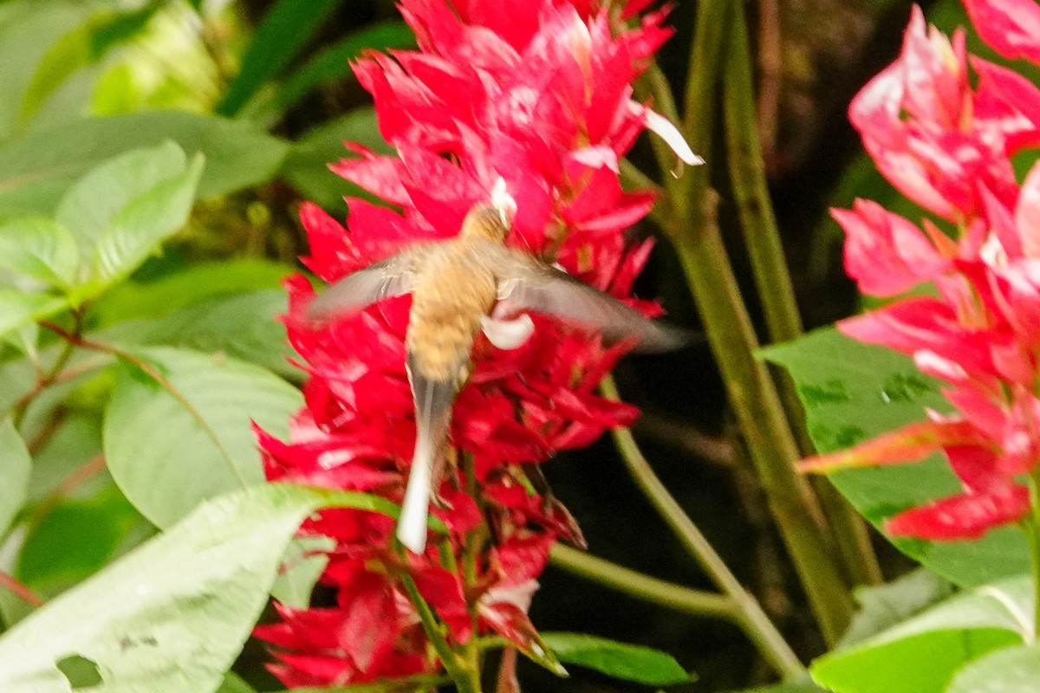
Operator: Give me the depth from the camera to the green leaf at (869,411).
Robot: approx. 45.4 centimeters
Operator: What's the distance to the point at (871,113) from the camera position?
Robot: approx. 35.4 centimeters
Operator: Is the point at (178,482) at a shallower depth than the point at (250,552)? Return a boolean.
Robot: false
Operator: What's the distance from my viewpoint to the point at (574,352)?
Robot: approx. 41.1 centimeters
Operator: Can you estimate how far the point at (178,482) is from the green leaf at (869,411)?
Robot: approx. 22.8 centimeters
